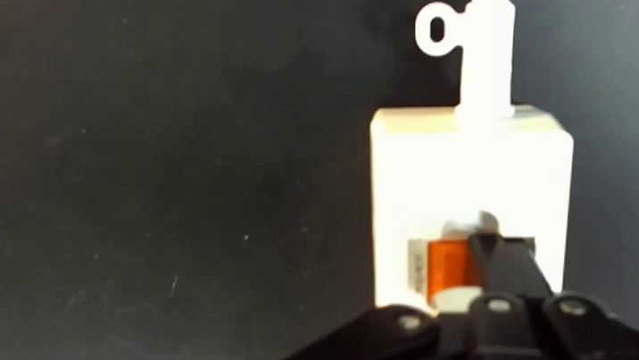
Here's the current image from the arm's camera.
Pixel column 427, row 7 and the red-orange switch at pixel column 449, row 266 sit about 7.0 centimeters from each other.
Pixel column 311, row 287 and pixel column 76, row 37 sit about 10.2 centimeters from each other.
Pixel column 584, row 324 and pixel column 201, row 257 sit about 13.1 centimeters from each other.
